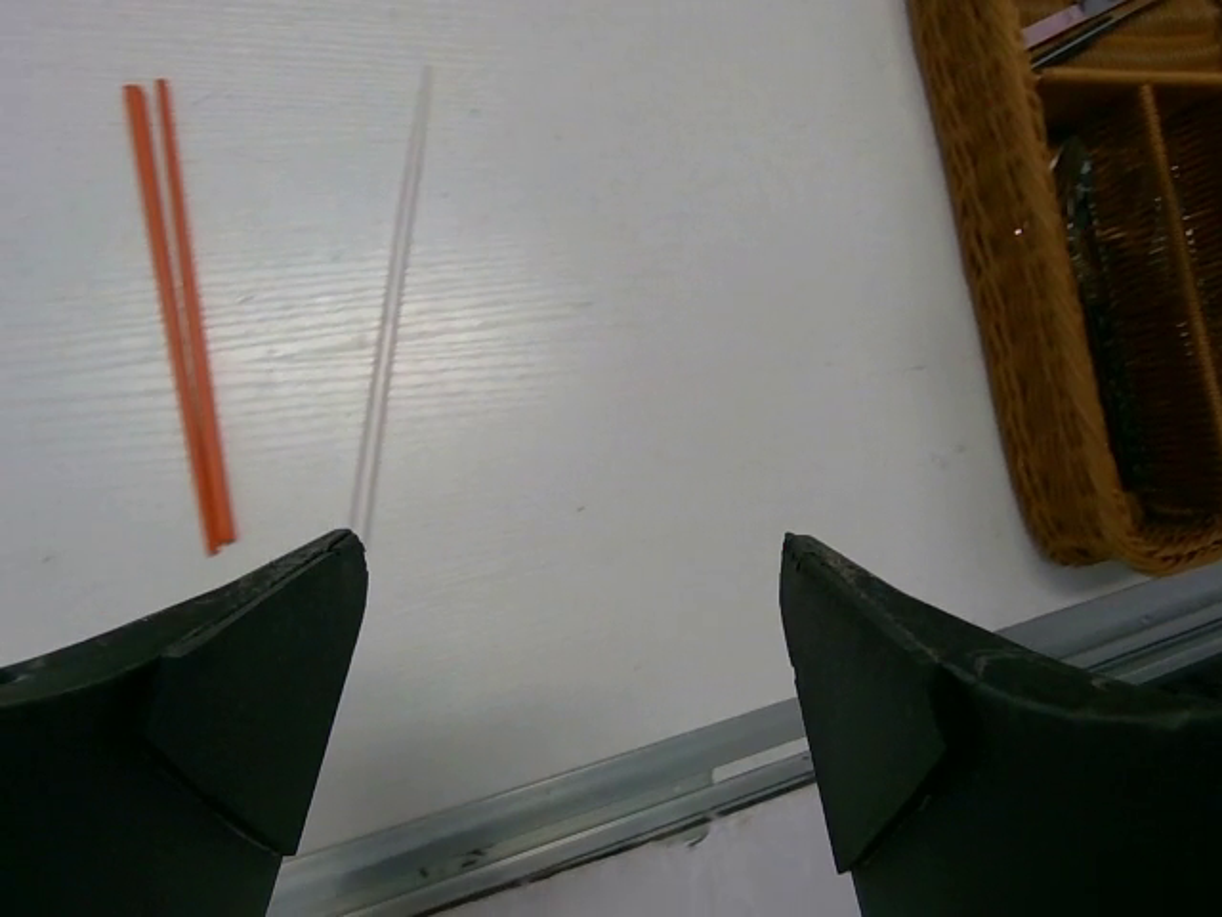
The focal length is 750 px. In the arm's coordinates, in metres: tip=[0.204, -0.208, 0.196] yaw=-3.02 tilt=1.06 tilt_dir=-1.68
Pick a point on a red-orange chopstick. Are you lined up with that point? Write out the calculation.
Red-orange chopstick: pixel (222, 514)
Going straight down, the gripper lands at: (422, 557)
Offset right in the picture ≈ -0.079 m
Offset up in the picture ≈ 0.016 m
Picture right, in the arm's axes = (cos(yaw), sin(yaw)) = (cos(-3.02), sin(-3.02)) = (-0.993, -0.121)
Picture up, in the arm's axes = (-sin(yaw), cos(yaw)) = (0.121, -0.993)
Move = offset right × picture right + offset up × picture up = -0.079 × (-0.993, -0.121) + 0.016 × (0.121, -0.993) = (0.080, -0.006) m
New position = tip + move = (0.204, -0.208) + (0.080, -0.006) = (0.284, -0.214) m
Distance to move = √(0.080² + (-0.006)²) = 0.080 m
Lined up (within 0.02 m)? 0.080 ≥ 0.02, so no
